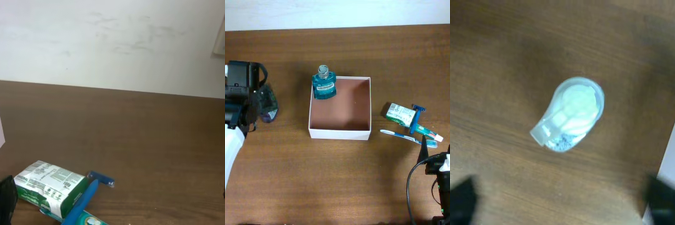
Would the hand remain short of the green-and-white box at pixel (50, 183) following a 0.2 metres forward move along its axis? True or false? false
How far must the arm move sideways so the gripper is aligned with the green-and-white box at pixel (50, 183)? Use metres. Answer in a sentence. Laterally, the green-and-white box at pixel (50, 183) lies away from the gripper tips by 0.079 metres left.
